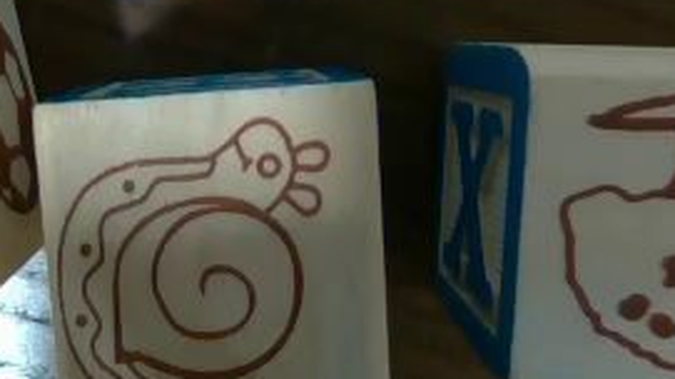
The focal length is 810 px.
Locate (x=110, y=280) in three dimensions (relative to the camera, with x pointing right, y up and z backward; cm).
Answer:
(-2.0, -0.8, -7.0)

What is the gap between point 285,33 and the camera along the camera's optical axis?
0.096 meters

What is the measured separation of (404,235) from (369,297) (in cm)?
3.0

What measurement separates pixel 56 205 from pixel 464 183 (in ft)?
0.141

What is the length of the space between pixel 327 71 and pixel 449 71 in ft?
0.057

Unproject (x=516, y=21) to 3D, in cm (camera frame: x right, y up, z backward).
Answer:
(2.1, 2.0, -10.0)

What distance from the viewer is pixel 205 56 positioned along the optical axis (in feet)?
0.314

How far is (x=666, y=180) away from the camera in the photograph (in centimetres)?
7.3

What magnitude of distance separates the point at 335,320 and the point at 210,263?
1.2 cm

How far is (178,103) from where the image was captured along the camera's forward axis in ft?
0.223

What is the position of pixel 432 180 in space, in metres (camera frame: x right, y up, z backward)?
(0.011, 0.001, -0.102)

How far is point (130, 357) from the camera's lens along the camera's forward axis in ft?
0.235

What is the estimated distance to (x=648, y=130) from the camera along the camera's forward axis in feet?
0.236

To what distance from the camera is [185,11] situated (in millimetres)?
94

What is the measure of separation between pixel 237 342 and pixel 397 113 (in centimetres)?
3.9

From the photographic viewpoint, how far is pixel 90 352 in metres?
0.071

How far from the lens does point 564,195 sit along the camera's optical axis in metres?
0.073
